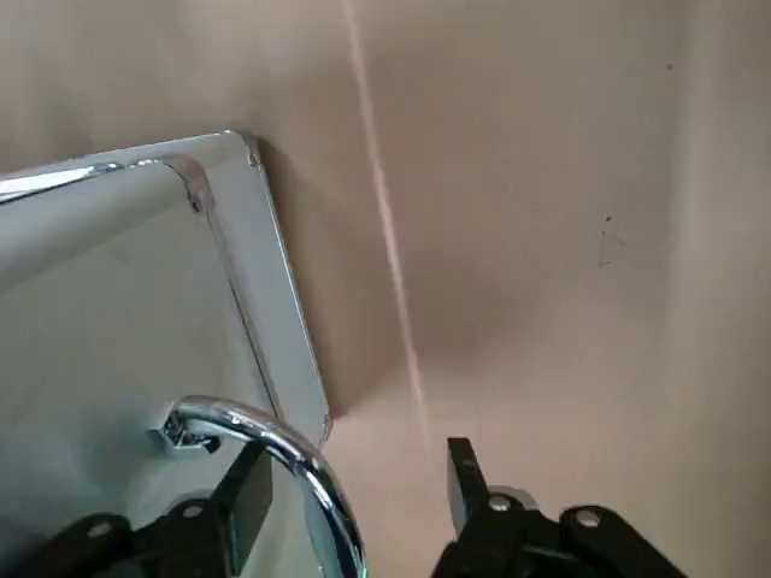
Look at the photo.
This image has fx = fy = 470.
So how far away from us is the handle at pixel (271,446) in this picture? Report lengths in cm.
Answer: 14.1 cm.
The gripper needs to line up with the handle at pixel (271,446); what side-to-side move does that take? Report lengths in cm.
Answer: Left by 2.6 cm.
vertical offset, wrist-cam image, gripper line to the handle at pixel (271,446)
Report lengths in cm.
Answer: Up by 0.9 cm.
